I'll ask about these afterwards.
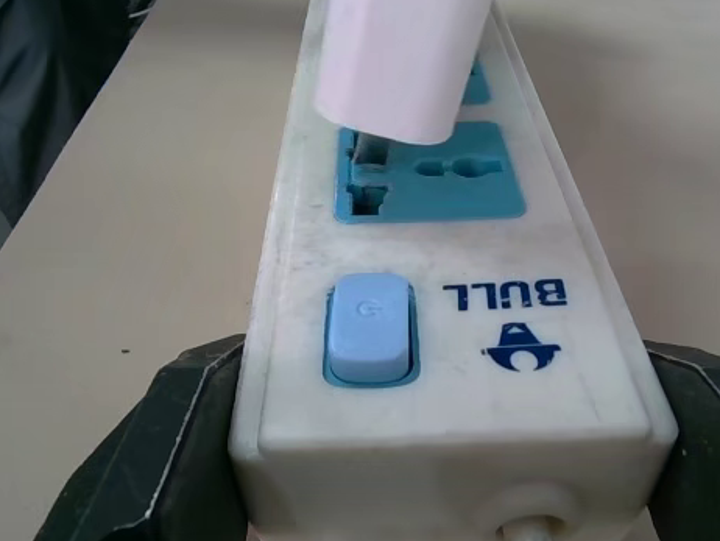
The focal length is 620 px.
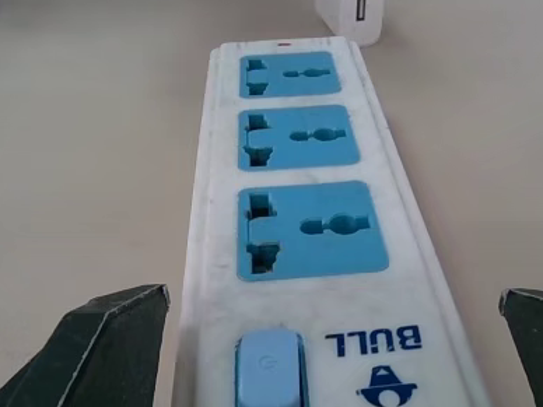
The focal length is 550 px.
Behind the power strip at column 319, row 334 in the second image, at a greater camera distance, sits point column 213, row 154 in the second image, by 57 millimetres.
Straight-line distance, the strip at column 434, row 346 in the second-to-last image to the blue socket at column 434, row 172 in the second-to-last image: 43 millimetres.
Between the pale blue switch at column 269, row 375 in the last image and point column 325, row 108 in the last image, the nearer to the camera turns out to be the pale blue switch at column 269, row 375 in the last image.
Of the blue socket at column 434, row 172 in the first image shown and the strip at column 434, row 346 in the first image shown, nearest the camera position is the strip.
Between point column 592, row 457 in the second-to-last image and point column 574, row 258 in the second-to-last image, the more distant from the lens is point column 574, row 258 in the second-to-last image.
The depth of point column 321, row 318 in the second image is 109 millimetres.
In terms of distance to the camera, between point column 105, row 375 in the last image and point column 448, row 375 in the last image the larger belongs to point column 448, row 375 in the last image.
